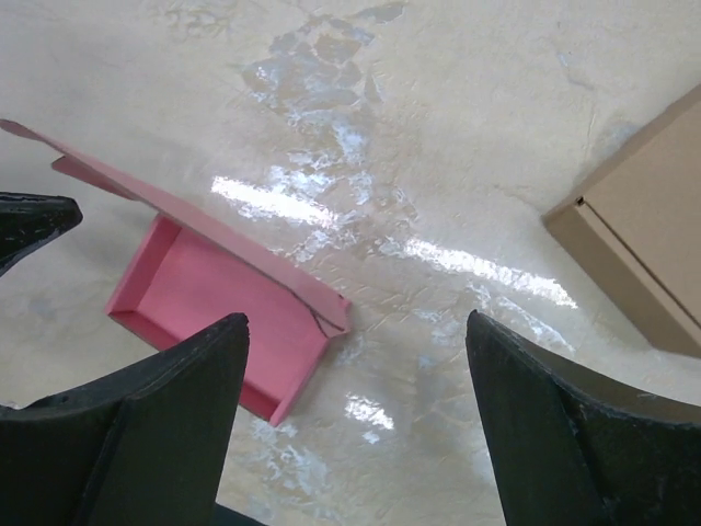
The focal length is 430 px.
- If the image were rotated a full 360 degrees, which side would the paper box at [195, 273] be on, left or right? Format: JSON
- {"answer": "left"}
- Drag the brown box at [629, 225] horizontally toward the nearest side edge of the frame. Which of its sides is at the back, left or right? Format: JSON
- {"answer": "left"}
